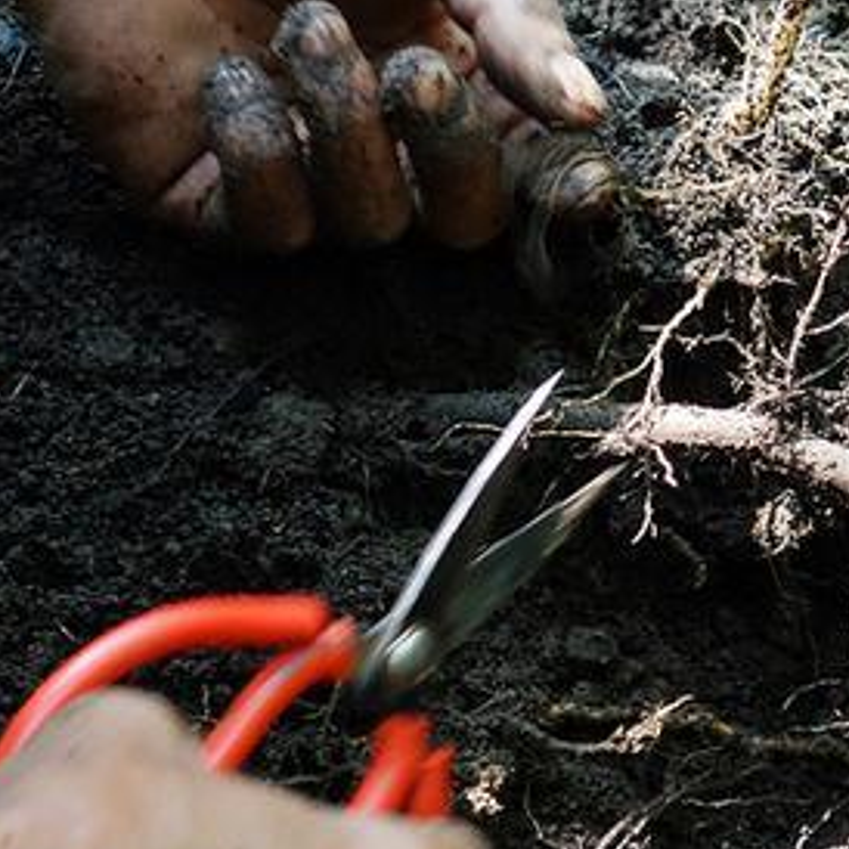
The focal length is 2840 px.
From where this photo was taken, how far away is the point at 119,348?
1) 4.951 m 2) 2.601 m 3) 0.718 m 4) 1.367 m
3
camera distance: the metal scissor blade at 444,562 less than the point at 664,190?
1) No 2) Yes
2
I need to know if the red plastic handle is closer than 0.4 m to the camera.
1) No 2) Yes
1
